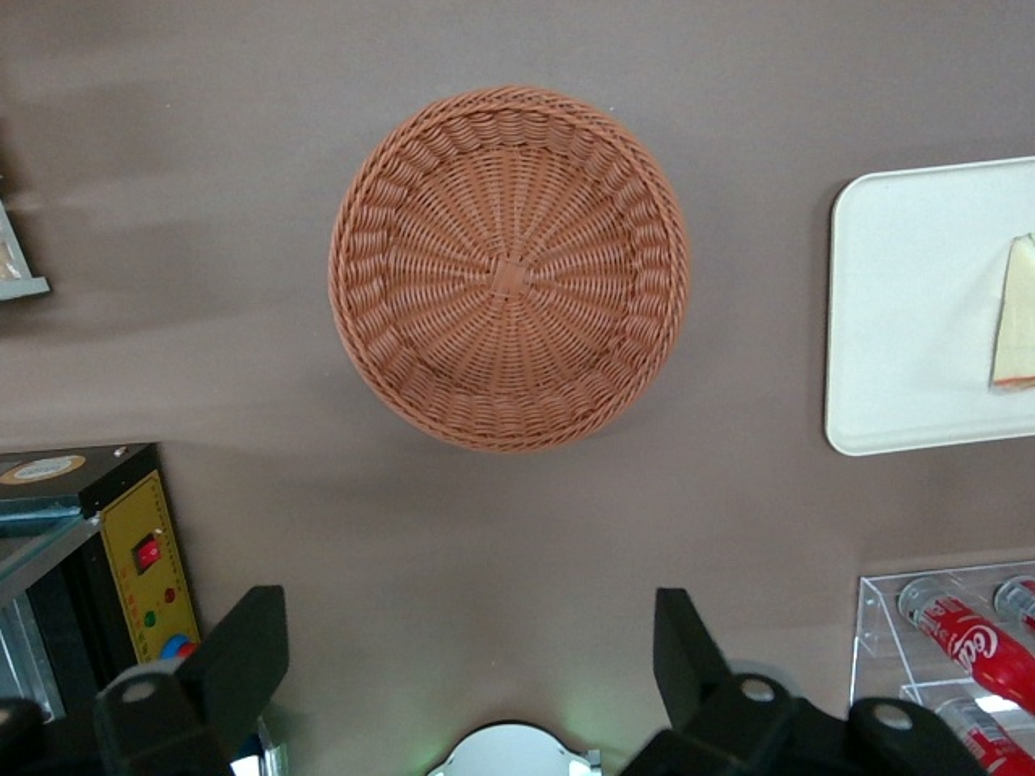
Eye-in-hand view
> From the tray located at column 922, row 238, in which camera directions and by how much does the basket located at column 511, row 254 lie? Left/right, up/down, forward/back please.
Left 37.5cm, down 2.1cm, back 2.1cm
> Based on the photo, is the basket located at column 511, row 254 narrow enough to grip with fingers that open to 40cm?
Yes
